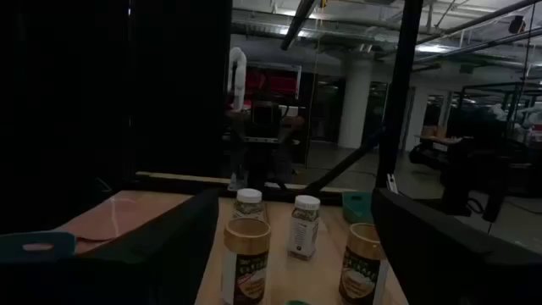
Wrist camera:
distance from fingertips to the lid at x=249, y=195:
15 in
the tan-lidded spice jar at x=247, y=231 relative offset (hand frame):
left: 2 in / down: 6 in / forward: 8 in
